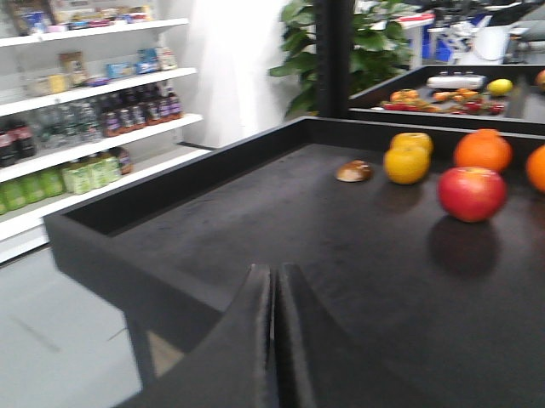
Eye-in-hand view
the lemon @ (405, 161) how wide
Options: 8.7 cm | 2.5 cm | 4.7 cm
8.7 cm

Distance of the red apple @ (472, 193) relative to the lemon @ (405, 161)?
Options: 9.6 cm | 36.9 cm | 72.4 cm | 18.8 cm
18.8 cm

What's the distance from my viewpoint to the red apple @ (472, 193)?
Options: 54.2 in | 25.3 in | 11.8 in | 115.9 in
25.3 in

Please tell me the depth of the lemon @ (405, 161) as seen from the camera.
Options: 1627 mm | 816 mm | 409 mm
816 mm

